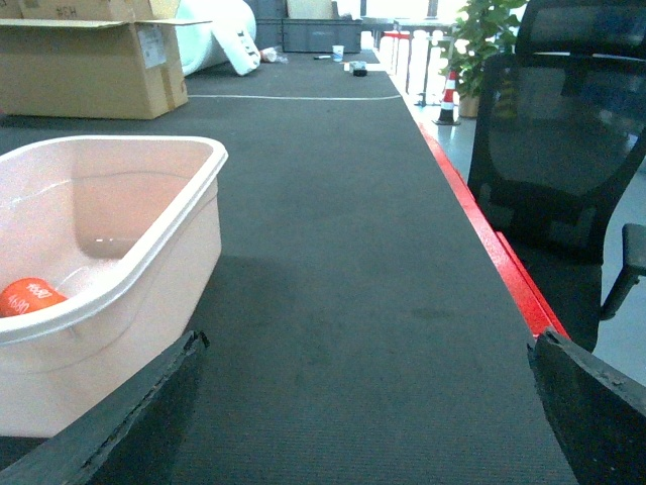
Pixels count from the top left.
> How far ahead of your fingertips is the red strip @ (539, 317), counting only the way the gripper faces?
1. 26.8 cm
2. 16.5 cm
1
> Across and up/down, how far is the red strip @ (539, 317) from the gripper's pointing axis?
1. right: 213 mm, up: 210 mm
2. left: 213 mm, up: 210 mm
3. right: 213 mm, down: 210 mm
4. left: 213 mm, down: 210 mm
3
